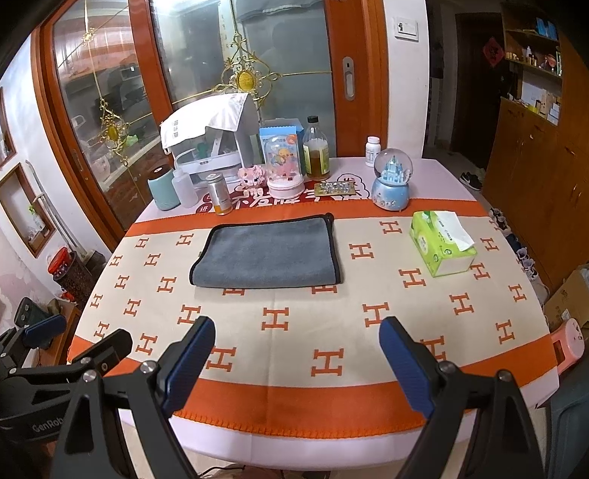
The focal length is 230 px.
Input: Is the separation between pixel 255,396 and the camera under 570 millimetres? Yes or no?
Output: Yes.
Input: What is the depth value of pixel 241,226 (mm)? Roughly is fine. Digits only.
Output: 556
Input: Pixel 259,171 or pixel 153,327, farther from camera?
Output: pixel 259,171
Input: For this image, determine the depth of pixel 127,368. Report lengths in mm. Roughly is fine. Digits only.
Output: 312
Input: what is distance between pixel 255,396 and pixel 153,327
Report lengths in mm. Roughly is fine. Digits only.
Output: 259
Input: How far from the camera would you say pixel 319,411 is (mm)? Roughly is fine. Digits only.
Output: 256
